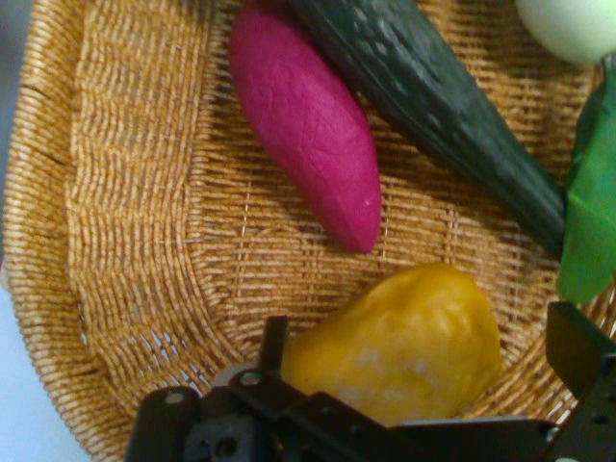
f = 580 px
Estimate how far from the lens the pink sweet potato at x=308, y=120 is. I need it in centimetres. roughly 20.8 cm
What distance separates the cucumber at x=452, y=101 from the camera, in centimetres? roughly 20.8 cm
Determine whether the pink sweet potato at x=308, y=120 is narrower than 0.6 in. no
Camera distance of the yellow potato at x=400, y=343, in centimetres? roughly 20.1 cm
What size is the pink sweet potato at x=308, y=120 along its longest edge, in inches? roughly 3.7 in
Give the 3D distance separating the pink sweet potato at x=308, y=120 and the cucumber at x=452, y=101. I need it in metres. roughly 0.052 m
